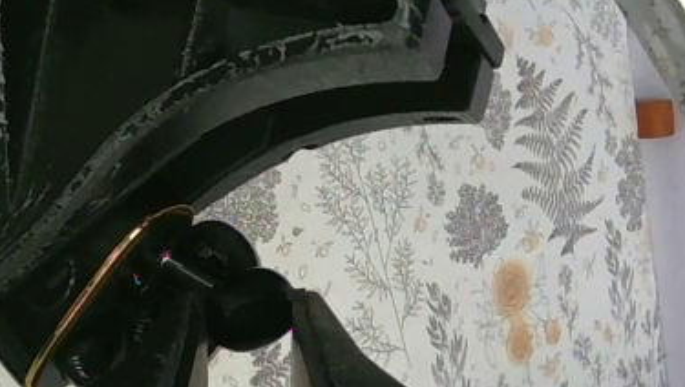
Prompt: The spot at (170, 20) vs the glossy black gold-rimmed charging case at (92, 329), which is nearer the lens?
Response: The spot at (170, 20).

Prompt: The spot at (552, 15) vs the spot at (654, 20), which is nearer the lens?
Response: The spot at (654, 20).

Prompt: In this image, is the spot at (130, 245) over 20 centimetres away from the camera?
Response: No.

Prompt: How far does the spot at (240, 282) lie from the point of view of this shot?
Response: 15.2 centimetres.

